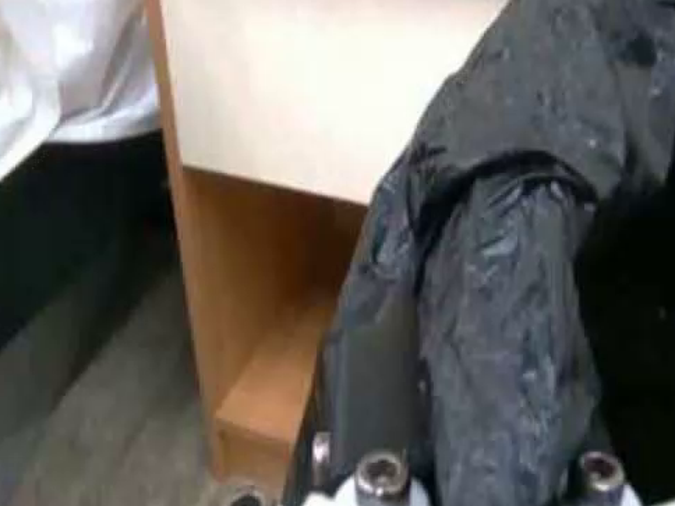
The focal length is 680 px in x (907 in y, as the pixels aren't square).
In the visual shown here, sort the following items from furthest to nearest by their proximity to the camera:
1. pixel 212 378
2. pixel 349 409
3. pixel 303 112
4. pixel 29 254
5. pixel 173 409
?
pixel 173 409 > pixel 212 378 > pixel 29 254 > pixel 303 112 > pixel 349 409

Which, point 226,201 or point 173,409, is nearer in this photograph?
point 226,201

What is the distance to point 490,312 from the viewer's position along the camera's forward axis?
0.336 ft

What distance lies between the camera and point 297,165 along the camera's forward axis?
503 mm

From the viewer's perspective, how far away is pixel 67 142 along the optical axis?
1.868 ft

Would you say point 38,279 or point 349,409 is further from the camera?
point 38,279

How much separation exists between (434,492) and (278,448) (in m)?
0.574

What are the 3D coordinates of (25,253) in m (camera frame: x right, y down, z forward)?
(-0.248, 0.001, 0.556)

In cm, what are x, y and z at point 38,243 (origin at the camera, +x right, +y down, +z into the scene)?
(-24.2, -0.5, 56.7)

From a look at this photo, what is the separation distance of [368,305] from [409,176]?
21 millimetres

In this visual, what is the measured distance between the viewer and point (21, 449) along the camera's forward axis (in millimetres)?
703

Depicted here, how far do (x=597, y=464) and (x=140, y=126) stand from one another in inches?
21.28

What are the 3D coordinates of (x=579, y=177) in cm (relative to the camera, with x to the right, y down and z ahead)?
(4.1, -0.9, 11.2)

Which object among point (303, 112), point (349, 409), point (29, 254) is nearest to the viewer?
point (349, 409)

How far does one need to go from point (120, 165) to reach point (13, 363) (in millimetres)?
183

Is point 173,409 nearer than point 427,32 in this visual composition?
No

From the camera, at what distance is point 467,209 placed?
11.4 cm

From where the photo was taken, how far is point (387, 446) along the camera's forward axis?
0.351 ft

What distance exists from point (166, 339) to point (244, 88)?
16.85 inches

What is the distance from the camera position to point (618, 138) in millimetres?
117

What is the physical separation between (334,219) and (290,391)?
0.769ft

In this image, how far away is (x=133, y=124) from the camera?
0.579m

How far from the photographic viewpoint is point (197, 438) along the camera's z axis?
0.744m
